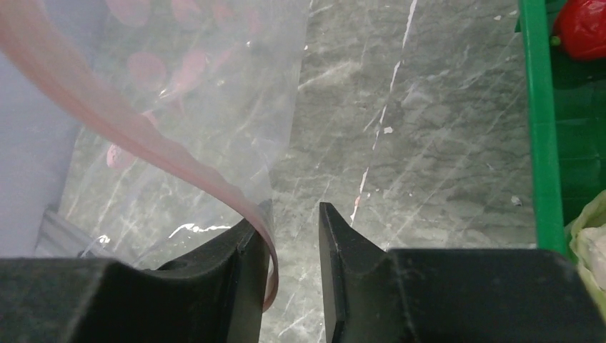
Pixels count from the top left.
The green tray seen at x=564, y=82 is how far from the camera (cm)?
approximately 21.9 centimeters

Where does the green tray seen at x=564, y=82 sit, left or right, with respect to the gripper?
right

